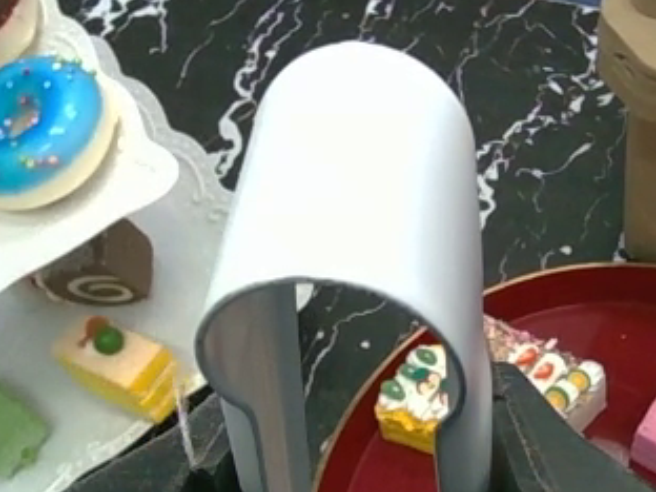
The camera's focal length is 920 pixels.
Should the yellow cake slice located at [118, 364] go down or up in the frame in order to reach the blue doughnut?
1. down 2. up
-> 2.
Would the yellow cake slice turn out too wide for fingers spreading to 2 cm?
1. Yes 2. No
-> 1.
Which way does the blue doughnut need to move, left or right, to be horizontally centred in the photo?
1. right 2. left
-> 1.
